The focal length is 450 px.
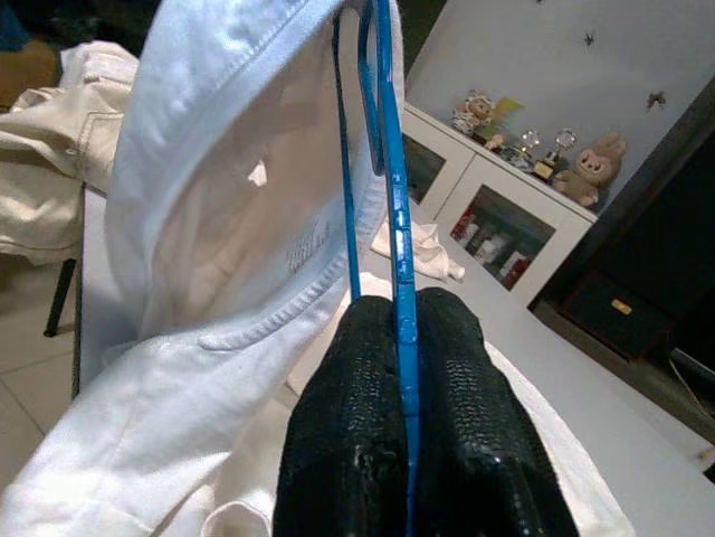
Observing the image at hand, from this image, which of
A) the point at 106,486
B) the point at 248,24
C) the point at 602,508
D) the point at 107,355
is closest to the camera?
the point at 248,24

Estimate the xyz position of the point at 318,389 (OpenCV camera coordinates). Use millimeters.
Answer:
(-7, 18, 66)

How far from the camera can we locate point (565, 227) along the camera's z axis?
1.23m

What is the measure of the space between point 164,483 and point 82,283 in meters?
0.21

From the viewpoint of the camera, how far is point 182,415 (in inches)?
8.61

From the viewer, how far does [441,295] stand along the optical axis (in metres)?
0.09

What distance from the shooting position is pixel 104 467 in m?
0.21

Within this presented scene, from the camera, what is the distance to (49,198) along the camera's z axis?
0.43 metres

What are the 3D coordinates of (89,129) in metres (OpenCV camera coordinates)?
(-0.258, -0.127, 0.419)

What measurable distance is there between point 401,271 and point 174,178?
14.4 centimetres

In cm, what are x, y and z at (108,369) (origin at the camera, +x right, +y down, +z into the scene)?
(-13.9, 5.7, 24.4)

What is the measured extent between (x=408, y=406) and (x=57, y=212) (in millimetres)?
484

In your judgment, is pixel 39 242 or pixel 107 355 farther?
pixel 39 242

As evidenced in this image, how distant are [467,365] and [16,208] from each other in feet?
1.64

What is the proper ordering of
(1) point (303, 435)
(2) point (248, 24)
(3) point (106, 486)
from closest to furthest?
(1) point (303, 435) → (2) point (248, 24) → (3) point (106, 486)

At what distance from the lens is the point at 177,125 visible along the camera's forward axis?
0.18 meters

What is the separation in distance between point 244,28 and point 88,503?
209mm

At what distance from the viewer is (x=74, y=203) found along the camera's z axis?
17.20 inches

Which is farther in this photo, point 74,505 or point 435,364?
point 74,505

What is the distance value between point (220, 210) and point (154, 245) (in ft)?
0.12

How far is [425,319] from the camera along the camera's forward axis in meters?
0.08

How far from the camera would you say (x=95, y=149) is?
1.346ft

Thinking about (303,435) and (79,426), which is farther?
(79,426)
